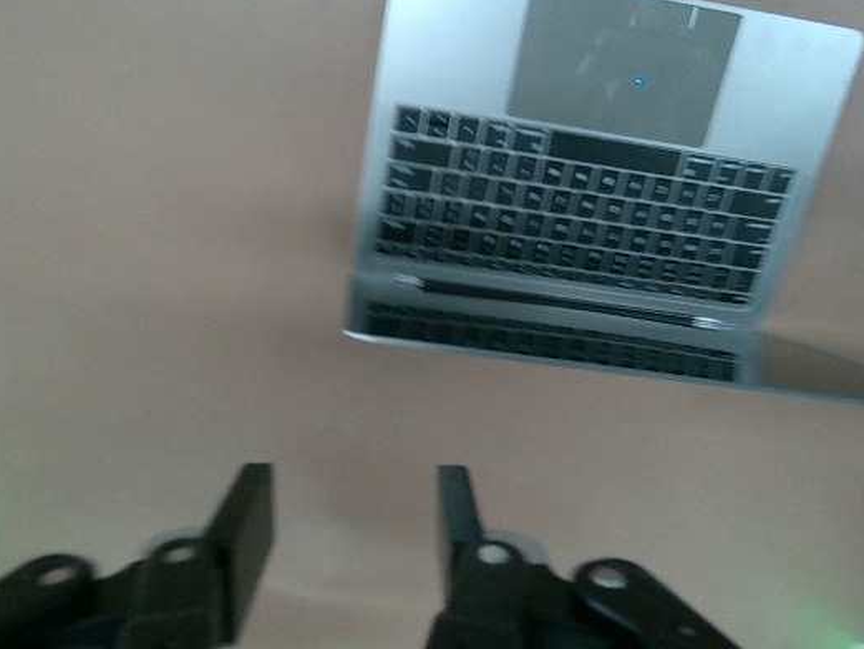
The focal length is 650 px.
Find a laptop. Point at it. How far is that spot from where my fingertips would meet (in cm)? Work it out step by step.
Where the fingertips would meet: pixel (354, 501), depth: about 16.4 cm
Laptop: pixel (594, 155), depth: about 42.0 cm
Ahead = object depth - fingertip depth = 42.0 - 16.4 = 25.6 cm
Right of the fingertips: about 14.1 cm
Down from the fingertips: about -12.9 cm
Distance = sqrt(ahead^2 + right^2 + down^2) = sqrt(25.6^2 + 14.1^2 + (-12.9)^2) = 31.9 cm
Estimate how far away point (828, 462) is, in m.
0.51
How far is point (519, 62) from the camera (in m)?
0.40
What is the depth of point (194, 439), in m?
0.49
